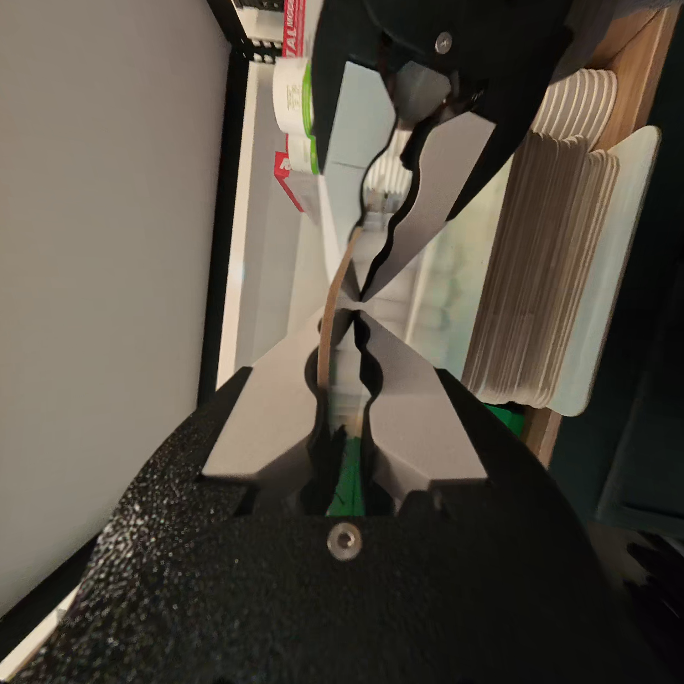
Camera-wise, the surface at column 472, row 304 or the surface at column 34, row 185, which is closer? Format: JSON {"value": "surface at column 472, row 304"}
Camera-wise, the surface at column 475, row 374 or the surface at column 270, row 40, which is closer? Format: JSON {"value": "surface at column 475, row 374"}
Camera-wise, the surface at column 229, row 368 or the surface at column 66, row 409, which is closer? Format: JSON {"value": "surface at column 66, row 409"}
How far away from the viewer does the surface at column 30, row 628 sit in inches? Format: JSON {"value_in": 17.6}
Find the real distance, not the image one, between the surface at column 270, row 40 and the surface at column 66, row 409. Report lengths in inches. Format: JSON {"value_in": 38.6}
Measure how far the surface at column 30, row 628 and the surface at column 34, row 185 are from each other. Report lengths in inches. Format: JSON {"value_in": 26.0}
